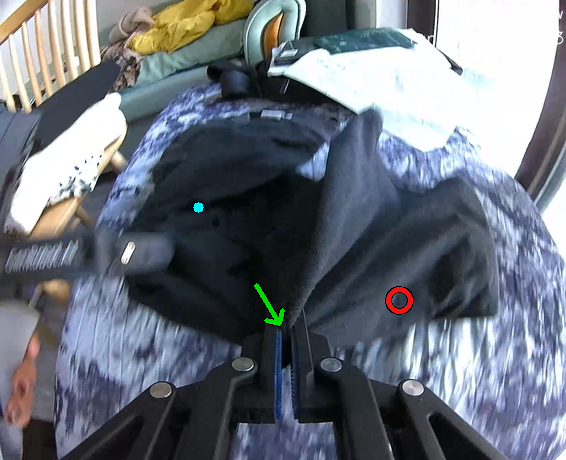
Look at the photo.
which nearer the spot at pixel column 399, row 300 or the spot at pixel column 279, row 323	The spot at pixel column 279, row 323.
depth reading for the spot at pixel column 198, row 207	7.2 in.
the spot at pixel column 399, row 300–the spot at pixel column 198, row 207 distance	7.1 in.
